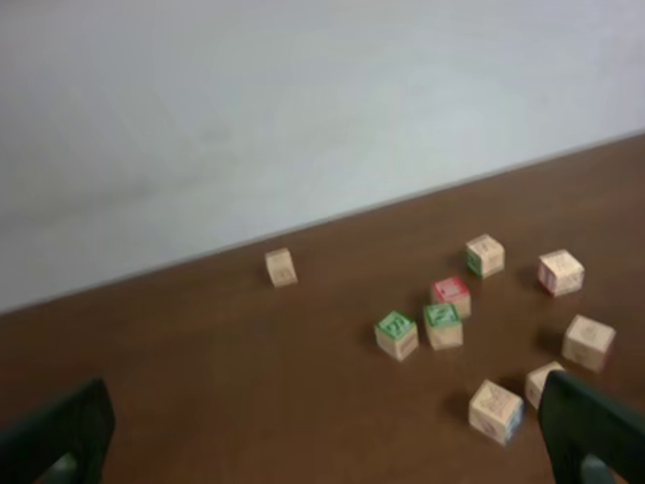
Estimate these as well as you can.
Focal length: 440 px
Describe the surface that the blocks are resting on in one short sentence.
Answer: The blocks are resting on a flat, dark brown surface.
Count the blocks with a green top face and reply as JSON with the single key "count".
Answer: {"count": 2}
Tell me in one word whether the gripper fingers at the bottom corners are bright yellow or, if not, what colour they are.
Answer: Black
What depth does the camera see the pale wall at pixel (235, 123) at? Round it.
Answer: 55 centimetres
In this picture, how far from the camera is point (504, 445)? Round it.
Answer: 34 centimetres
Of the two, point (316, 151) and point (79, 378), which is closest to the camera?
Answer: point (79, 378)
